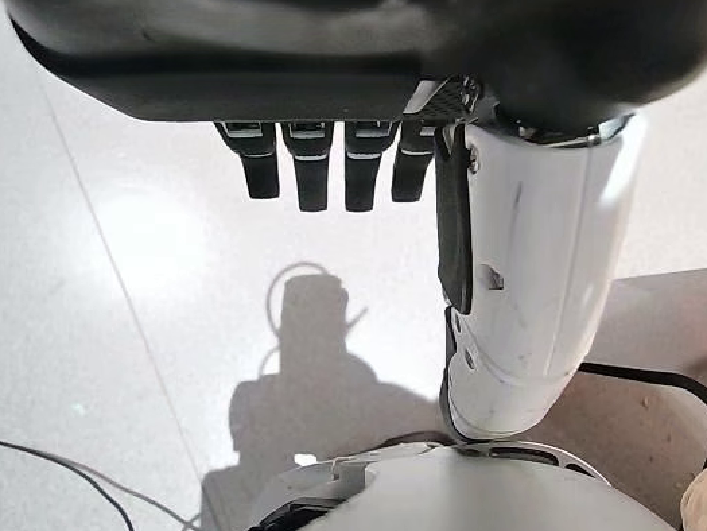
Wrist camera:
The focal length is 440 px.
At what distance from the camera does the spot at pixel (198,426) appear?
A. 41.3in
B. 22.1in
B
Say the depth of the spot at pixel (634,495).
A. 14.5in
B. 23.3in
B
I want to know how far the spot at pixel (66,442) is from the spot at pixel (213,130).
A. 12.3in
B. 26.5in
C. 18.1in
C
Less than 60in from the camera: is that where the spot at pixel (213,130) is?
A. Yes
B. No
A
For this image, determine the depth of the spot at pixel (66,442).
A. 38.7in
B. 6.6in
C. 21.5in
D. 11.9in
C
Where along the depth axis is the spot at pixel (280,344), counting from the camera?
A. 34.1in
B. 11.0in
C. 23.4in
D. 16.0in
C
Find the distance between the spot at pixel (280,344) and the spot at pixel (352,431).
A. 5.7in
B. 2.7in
A
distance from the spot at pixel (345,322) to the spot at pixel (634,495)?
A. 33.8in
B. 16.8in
B
